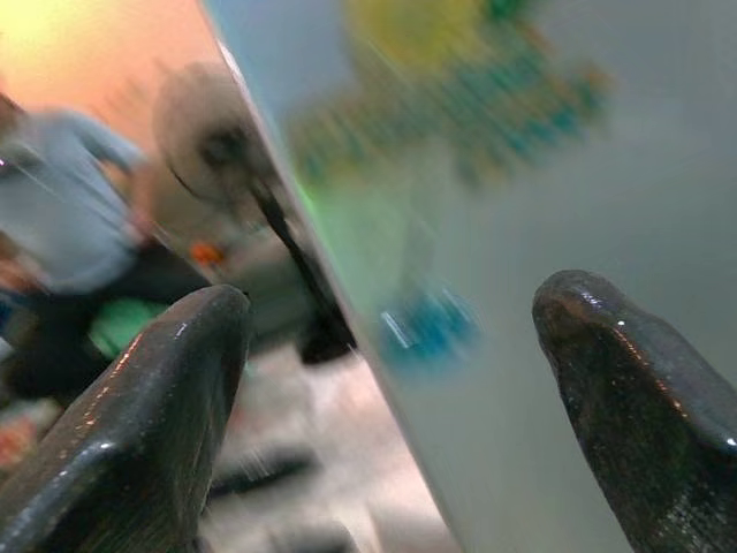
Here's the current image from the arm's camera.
Which is at less depth: the surface at [621, 296] or the surface at [145, 436]?
the surface at [145, 436]
What's the camera depth reading for the surface at [151, 490] (mm)? A rough figure will do.
60 millimetres
Give me the range from the camera to the surface at [180, 375]. I need it in mm. A rough figure will do.
67 millimetres
Next, the distance between the surface at [145, 436] and the surface at [623, 416]. I need it in mm. A rough figure will do.
68 millimetres
How far is the surface at [182, 363] from me, looking through this camera (mm)? A rough figure will do.
68 millimetres
